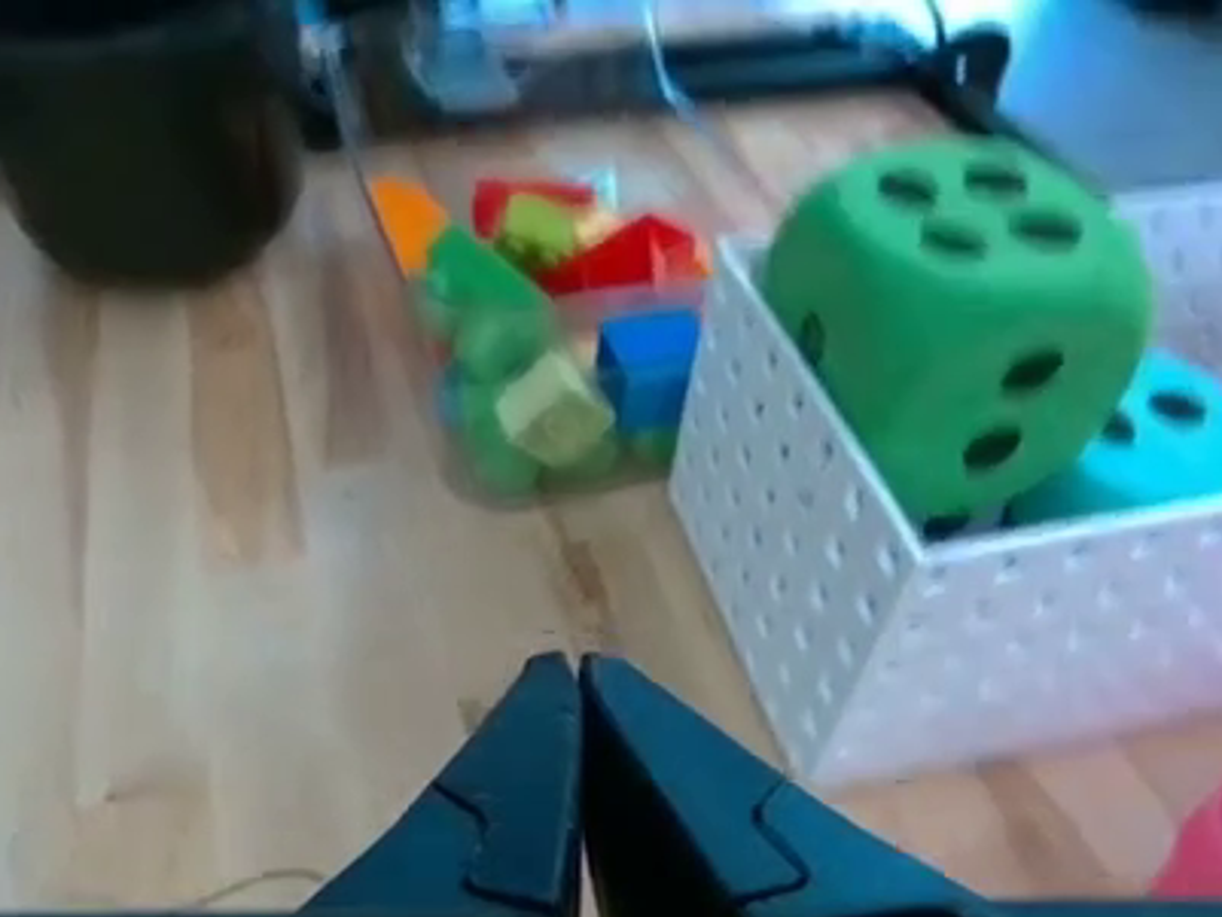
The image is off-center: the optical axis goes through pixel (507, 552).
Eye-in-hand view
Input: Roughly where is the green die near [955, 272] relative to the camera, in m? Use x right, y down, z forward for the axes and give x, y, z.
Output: 0.111, -0.066, 0.243
